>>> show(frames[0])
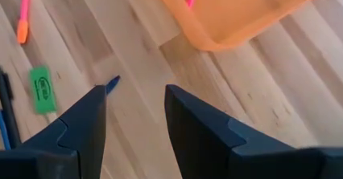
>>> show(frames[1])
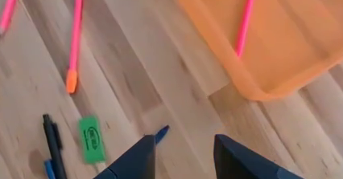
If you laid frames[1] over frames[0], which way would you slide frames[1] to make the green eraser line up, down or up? up
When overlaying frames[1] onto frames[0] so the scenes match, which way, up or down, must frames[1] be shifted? up
